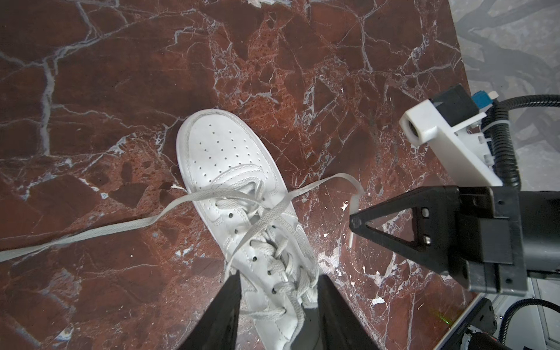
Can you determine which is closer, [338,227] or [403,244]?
[403,244]

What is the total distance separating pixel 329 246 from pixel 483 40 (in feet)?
1.85

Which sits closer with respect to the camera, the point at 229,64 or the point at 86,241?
the point at 86,241

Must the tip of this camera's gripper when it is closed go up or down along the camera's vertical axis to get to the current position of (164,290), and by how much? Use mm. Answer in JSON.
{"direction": "down", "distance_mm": 65}

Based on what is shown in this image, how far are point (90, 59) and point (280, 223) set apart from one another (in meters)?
0.24

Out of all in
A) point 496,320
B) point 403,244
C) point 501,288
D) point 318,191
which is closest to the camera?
point 501,288

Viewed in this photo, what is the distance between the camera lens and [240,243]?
161 millimetres

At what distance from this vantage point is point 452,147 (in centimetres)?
16.4

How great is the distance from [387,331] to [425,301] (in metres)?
0.10

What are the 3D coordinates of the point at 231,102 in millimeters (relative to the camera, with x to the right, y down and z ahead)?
(-58, -82, 240)

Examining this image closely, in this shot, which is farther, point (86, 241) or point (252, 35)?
point (252, 35)

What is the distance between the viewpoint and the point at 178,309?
0.21m

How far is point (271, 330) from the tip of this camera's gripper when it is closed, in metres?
0.08

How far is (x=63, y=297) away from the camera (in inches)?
7.07

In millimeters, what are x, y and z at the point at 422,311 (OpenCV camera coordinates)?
(260, 233, 354)

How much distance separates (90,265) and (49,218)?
0.172 feet

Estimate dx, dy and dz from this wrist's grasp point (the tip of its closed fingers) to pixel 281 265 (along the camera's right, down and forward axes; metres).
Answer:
(0.003, 0.015, 0.058)

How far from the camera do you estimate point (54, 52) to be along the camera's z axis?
0.598ft

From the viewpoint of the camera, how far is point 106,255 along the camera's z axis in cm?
19.2

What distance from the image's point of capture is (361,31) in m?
0.32

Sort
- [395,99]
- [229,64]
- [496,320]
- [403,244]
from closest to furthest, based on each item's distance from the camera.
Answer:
[403,244] < [229,64] < [395,99] < [496,320]

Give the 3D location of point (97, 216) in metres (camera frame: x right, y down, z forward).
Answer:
(-0.176, 0.038, 0.190)

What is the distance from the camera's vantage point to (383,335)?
12.58 inches

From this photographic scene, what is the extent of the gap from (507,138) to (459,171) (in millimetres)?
37

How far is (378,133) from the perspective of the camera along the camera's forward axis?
32.8cm

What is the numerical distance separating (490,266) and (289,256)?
13.5 centimetres

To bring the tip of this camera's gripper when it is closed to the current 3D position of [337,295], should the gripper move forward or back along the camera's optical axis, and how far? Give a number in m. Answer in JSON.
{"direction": "back", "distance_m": 0.017}
